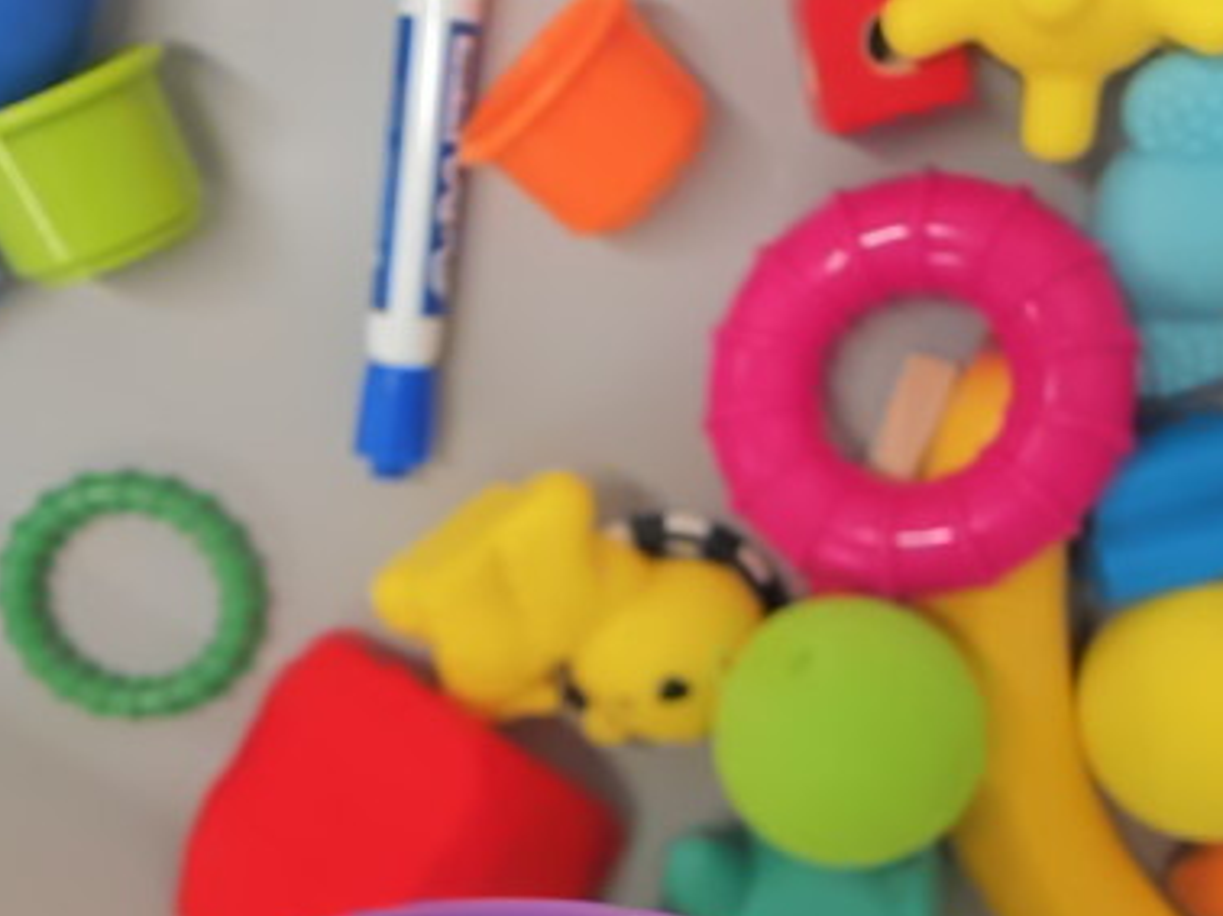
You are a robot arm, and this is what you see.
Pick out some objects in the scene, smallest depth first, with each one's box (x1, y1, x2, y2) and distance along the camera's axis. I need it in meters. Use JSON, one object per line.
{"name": "lime green ball", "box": [715, 599, 987, 871], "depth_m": 0.348}
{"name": "pink ring", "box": [709, 175, 1139, 599], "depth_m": 0.349}

